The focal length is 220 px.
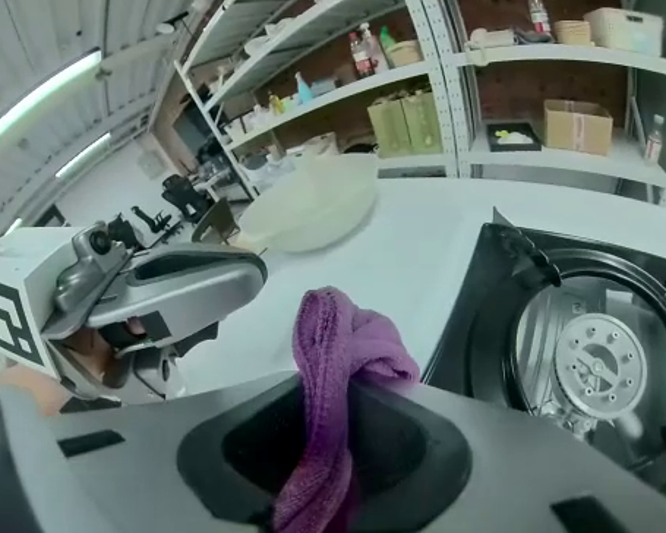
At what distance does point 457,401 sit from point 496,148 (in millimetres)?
1131

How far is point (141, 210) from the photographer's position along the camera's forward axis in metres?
4.146

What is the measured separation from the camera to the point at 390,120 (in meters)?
0.966

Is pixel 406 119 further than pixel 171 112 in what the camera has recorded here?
No

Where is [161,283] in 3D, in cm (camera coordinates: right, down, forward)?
(-9.7, 1.0, 10.7)

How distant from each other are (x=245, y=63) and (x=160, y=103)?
3880 millimetres

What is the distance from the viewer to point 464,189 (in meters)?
0.383

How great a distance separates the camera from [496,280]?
148mm

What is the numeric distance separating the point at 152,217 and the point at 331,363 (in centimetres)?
617.5

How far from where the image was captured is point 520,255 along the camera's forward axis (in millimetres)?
149

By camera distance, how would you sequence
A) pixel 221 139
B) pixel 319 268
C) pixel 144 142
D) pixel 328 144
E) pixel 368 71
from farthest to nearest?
pixel 144 142
pixel 221 139
pixel 328 144
pixel 368 71
pixel 319 268

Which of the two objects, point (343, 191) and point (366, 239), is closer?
point (366, 239)

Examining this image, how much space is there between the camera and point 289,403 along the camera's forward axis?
80mm

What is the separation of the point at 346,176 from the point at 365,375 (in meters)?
0.486

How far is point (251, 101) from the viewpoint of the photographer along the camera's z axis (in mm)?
1981

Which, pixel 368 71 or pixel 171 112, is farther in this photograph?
pixel 171 112

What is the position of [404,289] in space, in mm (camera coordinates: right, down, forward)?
(93, 30, 282)

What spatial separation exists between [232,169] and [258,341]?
303.9cm

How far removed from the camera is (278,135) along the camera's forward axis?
2.256 m

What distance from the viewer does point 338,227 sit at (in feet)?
1.193

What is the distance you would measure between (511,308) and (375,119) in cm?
116.2

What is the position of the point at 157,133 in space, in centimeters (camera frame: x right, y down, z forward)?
(-419.2, -317.9, 398.5)

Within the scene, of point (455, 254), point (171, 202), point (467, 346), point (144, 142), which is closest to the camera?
point (467, 346)
